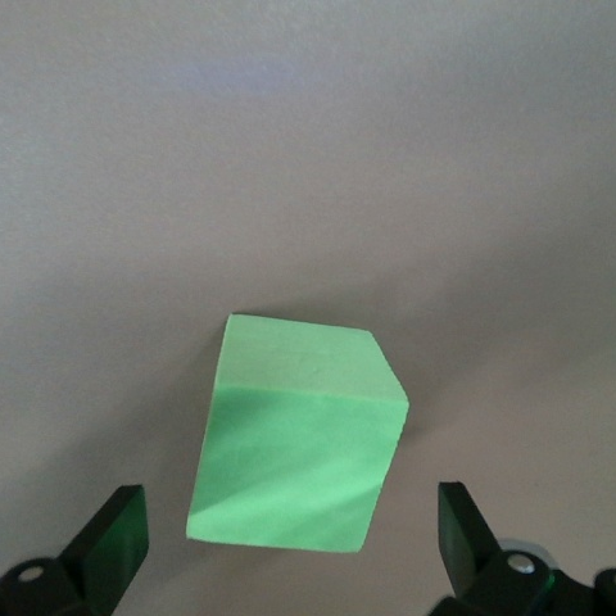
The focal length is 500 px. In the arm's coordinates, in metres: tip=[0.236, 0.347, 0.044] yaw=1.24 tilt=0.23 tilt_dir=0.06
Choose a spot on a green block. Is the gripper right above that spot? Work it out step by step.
Green block: pixel (298, 438)
Going straight down, the gripper lands at: (293, 490)
Error right in the image ≈ 0.002 m
Error up in the image ≈ 0.028 m
Image right, in the arm's axes = (cos(yaw), sin(yaw)) = (cos(1.24), sin(1.24)) = (0.325, 0.946)
Image up, in the arm's axes = (-sin(yaw), cos(yaw)) = (-0.946, 0.325)
Move = error right × image right + error up × image up = 0.002 × (0.325, 0.946) + 0.028 × (-0.946, 0.325) = (-0.026, 0.011) m
Goal = tip + move = (0.236, 0.347) + (-0.026, 0.011) = (0.210, 0.358) m
Length of the move = √((-0.026)² + 0.011²) = 0.028 m
Lined up (within 0.02 m)? 0.028 ≥ 0.02, so no
